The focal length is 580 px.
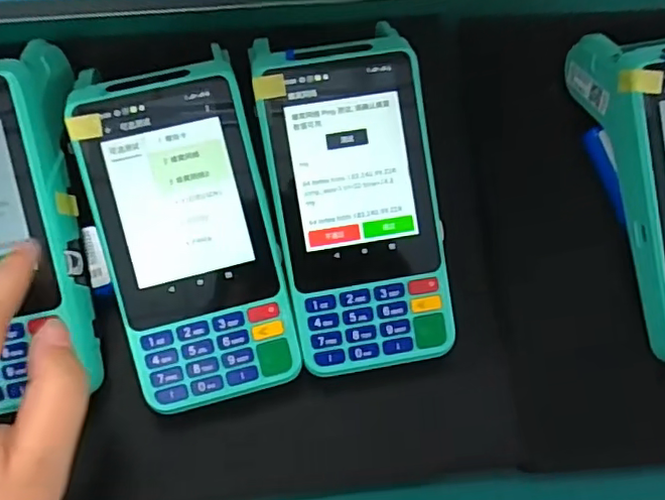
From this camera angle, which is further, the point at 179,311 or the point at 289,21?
the point at 289,21

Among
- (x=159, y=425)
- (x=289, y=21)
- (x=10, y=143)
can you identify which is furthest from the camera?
(x=289, y=21)

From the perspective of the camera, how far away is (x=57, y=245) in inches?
9.85

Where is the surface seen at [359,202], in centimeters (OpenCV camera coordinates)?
(1.2, -2.2, 26.5)

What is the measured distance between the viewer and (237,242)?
260 mm

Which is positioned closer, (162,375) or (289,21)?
(162,375)

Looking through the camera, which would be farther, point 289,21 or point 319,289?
point 289,21

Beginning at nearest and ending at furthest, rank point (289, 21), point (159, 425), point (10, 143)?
1. point (10, 143)
2. point (159, 425)
3. point (289, 21)

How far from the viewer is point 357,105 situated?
262 millimetres

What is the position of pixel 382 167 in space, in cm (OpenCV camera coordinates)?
(2.3, -3.7, 26.5)

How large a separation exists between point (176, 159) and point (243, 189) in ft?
0.103

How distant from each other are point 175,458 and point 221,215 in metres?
0.118

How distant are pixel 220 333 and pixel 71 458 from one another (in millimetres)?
77

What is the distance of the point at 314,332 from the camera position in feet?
0.865

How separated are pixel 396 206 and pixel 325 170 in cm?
3.6

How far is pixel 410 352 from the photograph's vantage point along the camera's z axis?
0.269 metres

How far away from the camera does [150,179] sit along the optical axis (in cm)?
25.4

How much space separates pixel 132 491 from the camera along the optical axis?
0.272m

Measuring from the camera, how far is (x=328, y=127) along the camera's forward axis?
26.1 centimetres

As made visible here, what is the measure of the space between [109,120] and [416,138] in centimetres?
13.5

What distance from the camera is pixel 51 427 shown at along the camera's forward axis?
0.653 ft

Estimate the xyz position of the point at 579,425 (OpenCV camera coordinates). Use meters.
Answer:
(0.167, 0.118, 0.391)

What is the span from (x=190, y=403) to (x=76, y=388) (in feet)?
0.205
